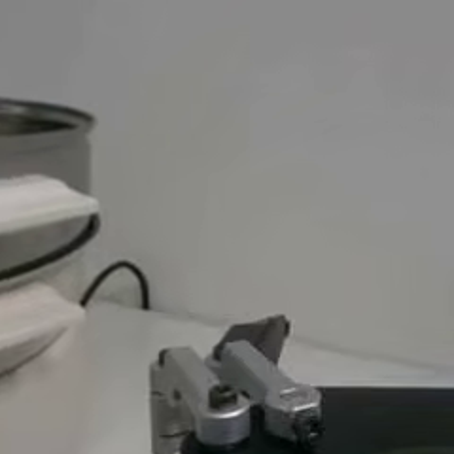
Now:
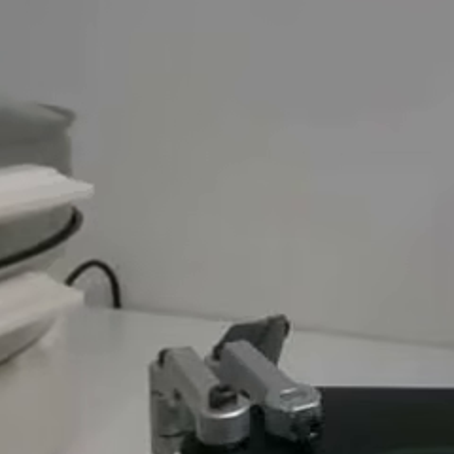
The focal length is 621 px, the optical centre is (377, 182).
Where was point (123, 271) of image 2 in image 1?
[152, 273]
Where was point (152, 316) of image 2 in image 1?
[175, 321]
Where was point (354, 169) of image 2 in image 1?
[384, 182]
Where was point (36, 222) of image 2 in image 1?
[46, 232]
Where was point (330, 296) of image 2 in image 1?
[354, 310]
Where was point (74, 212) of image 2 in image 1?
[92, 219]
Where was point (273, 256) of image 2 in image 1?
[299, 266]
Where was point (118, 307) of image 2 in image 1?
[146, 308]
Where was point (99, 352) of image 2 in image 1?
[120, 355]
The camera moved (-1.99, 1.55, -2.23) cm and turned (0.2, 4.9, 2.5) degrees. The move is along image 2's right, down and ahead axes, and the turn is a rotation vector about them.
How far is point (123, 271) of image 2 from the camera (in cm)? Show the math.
Same point in image 1: (152, 273)
Lens distortion: small
With the camera's turn undone = (152, 273) rotated by (-0.2, -4.9, -2.5) degrees = (94, 290)
Parallax in x = 94 - 123 = -29 px
Pixels from centre = 94 - 377 = -283 px
Depth = (focal length * move right - pixels from centre * move ahead) / parallax = (621 * (-1.99) - (-283) * (-2.23)) / (-29) = (-1235.79 - 631.09) / (-29) = -1866.88 / (-29) = 64.4 cm
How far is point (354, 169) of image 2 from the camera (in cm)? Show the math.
Same point in image 1: (384, 182)
Lens distortion: small
With the camera's turn undone = (384, 182) rotated by (-0.2, -4.9, -2.5) degrees = (331, 185)
Parallax in x = 331 - 354 = -23 px
Pixels from centre = 331 - 377 = -46 px
Depth = (focal length * move right - pixels from centre * move ahead) / parallax = (621 * (-1.99) - (-46) * (-2.23)) / (-23) = (-1235.79 - 102.58) / (-23) = -1338.37 / (-23) = 58.2 cm
